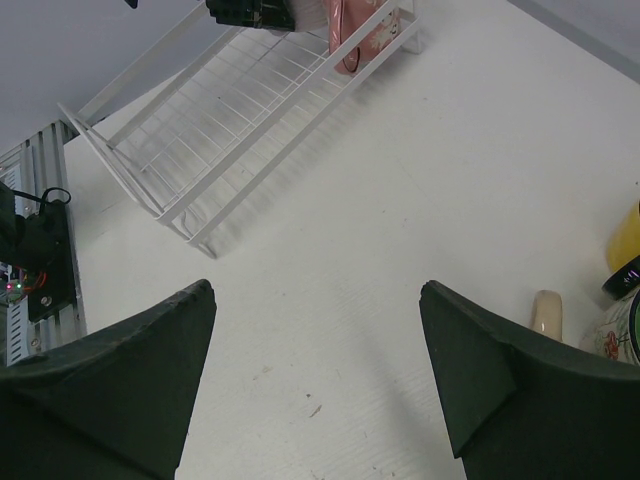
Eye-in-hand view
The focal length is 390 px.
The arm sets a ruler down so it separates the yellow mug @ (623,249) from the pink mug @ (347,14). Which side of the ruler is the pink mug @ (347,14) on in the image, left or right?
left
In a frame centered on the pink mug @ (347,14) with image x pointing right, is the x coordinate of the yellow mug @ (623,249) positive or negative?
positive
